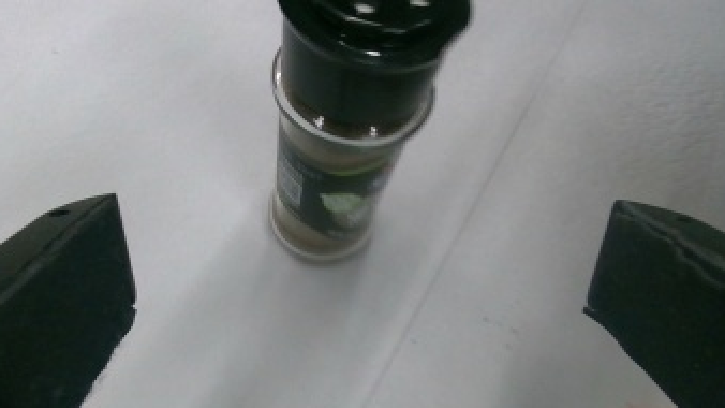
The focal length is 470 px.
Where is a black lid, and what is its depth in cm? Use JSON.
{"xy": [361, 46], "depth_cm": 9.3}
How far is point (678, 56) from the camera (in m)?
0.264
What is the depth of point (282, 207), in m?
0.164
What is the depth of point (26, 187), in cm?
17.8
